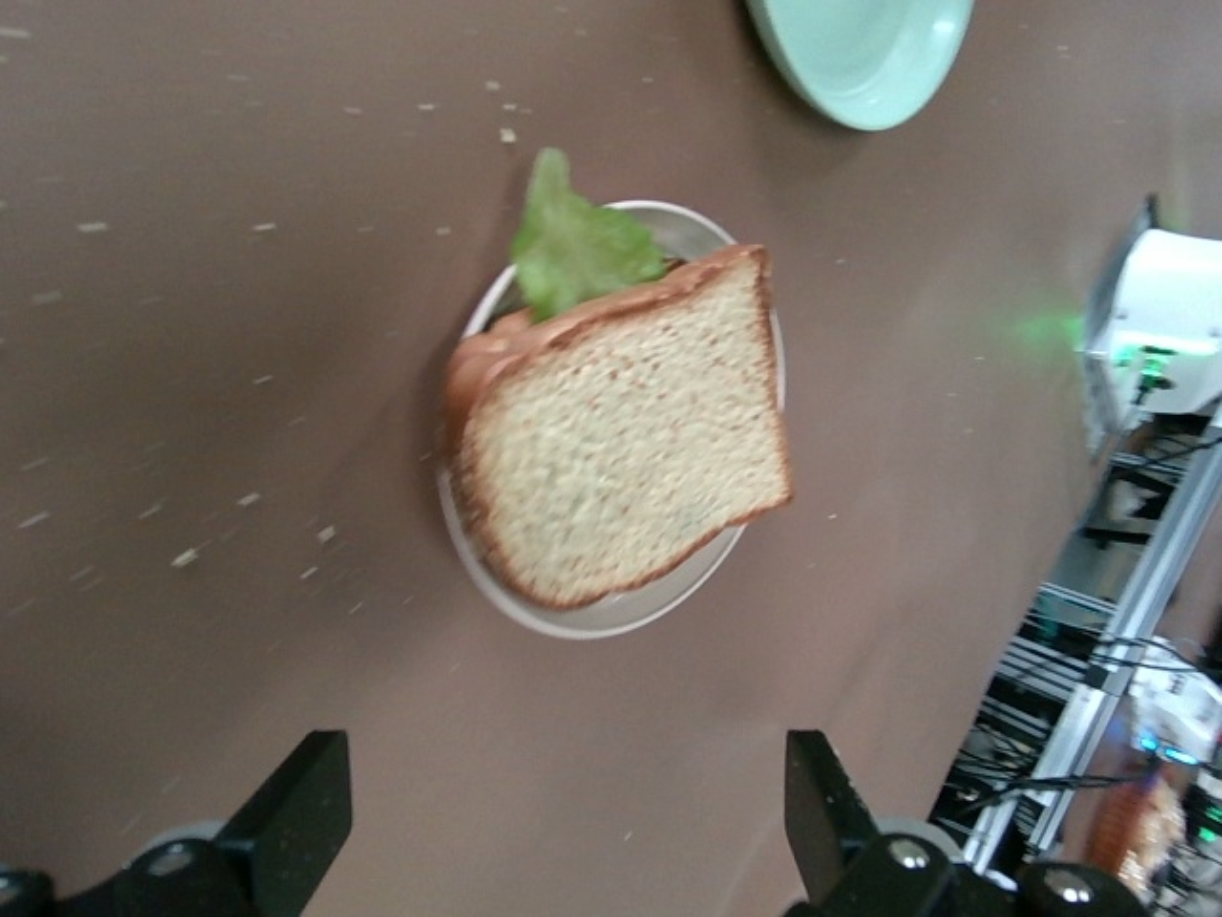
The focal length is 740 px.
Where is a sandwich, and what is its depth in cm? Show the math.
Pixel: (623, 430)
Endpoints: (542, 606), (694, 262)
Apparent size = sqrt((694 - 542)**2 + (606 - 262)**2) = 376 px
Actual size ~ 15.0 cm
Depth = focal length * actual size / apparent size = 740 * 15.0 / 376 = 29.5 cm
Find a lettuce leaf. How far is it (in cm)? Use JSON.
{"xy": [571, 247], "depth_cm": 29.5}
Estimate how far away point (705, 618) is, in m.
0.44
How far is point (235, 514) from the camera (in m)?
0.26
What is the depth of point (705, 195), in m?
0.36
